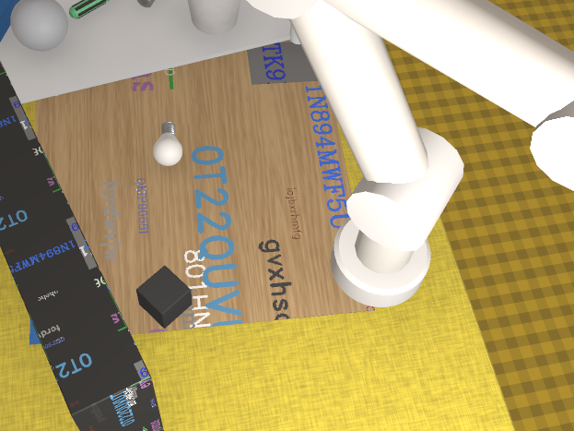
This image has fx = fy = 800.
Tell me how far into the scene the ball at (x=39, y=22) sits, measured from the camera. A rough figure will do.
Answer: 31 in
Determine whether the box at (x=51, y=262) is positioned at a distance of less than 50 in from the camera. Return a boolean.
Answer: true
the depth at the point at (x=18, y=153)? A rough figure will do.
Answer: 22 in
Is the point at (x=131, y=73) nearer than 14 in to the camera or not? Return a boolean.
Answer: false
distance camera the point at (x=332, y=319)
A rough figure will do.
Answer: 28 in
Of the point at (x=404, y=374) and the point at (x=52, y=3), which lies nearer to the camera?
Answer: the point at (x=404, y=374)
